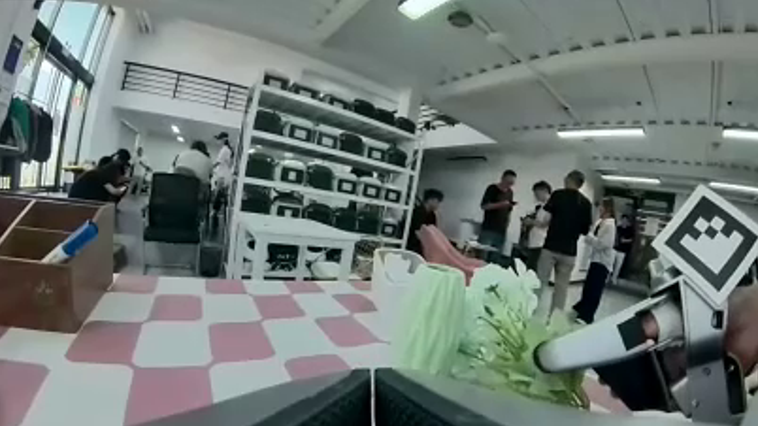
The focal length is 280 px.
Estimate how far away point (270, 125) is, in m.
2.458
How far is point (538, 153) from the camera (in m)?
4.984
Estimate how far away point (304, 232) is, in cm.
151.1
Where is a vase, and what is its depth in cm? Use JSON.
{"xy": [432, 317], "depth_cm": 20.3}
